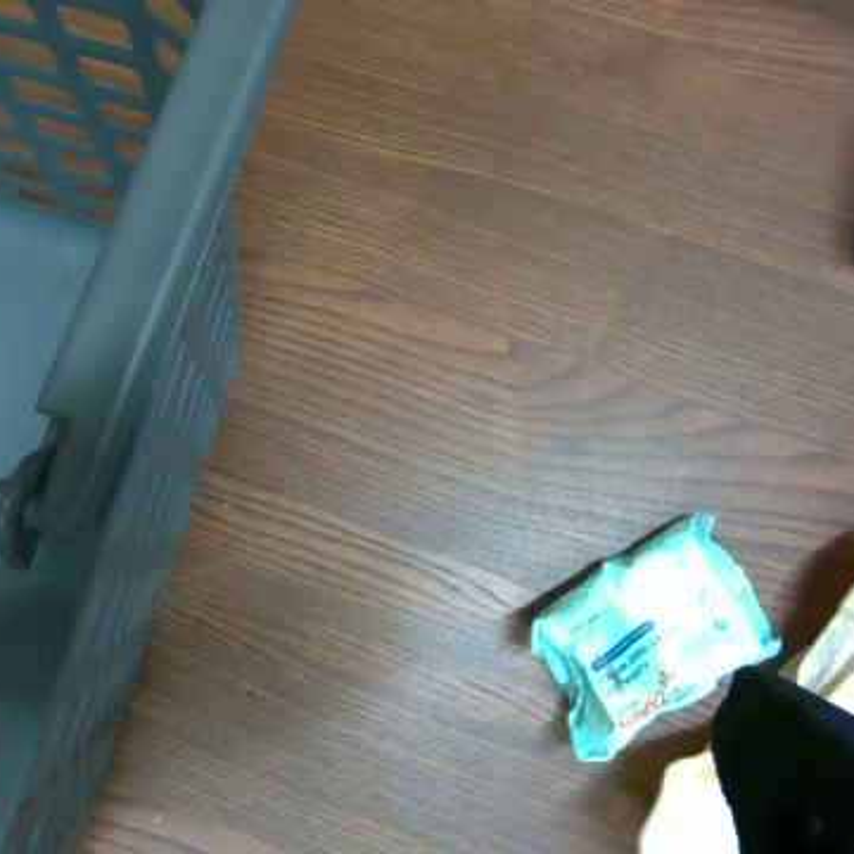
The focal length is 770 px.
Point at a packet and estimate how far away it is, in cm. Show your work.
Pixel: (655, 627)
Edge pixels: (563, 688), (741, 575)
Apparent size = √((741 - 563)² + (688 - 575)²) = 211 px
Physical size ≈ 10.3 cm
Depth = focal length · physical size / apparent size = 770 · 10.3 / 211 = 37.6 cm
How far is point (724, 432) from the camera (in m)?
0.407
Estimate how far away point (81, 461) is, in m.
0.151
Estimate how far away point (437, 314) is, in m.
0.419
